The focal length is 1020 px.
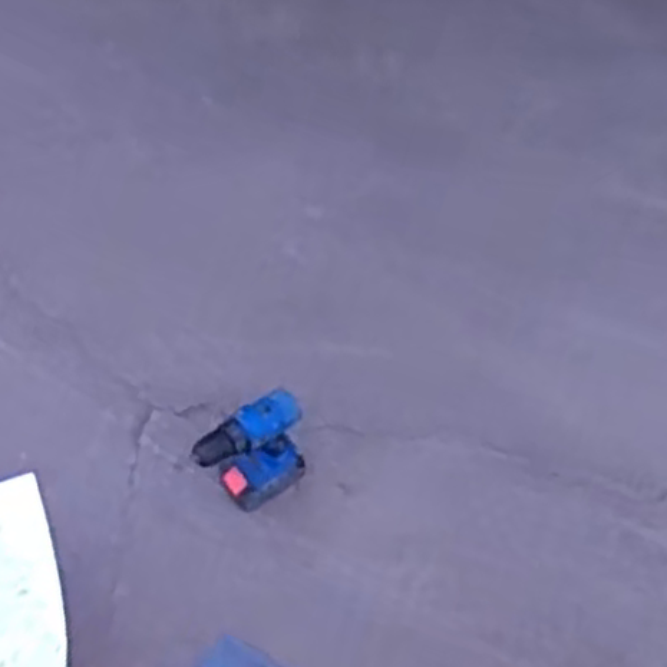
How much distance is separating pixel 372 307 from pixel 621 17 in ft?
3.371

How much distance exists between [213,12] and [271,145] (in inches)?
16.07

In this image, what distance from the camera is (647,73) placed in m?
2.257

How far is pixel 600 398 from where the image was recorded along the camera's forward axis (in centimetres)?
179.9

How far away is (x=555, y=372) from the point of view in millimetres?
1832

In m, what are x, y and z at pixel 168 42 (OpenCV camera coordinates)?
(-0.349, -0.617, 2.113)

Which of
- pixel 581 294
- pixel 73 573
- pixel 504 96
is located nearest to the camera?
pixel 73 573

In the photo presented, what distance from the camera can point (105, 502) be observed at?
155.4 centimetres

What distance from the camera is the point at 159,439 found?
1.617m

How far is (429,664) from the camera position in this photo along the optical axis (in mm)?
1501

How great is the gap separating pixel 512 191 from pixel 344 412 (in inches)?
24.37

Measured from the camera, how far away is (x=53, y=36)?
6.769 feet

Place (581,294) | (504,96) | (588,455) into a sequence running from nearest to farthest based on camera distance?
(588,455) → (581,294) → (504,96)

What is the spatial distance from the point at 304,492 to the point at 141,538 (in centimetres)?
25.9

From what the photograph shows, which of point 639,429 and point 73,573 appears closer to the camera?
point 73,573

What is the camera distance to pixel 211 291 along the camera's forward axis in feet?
5.977

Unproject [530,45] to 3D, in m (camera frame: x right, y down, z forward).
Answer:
(0.437, -0.645, 2.299)

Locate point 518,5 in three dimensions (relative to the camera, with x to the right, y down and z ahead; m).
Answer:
(0.428, -0.763, 2.382)

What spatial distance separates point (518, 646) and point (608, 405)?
47.5cm

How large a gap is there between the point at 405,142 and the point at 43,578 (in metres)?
1.217

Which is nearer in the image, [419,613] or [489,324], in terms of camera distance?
[419,613]

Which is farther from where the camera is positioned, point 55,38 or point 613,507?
point 55,38

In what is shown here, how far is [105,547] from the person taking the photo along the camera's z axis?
5.017ft
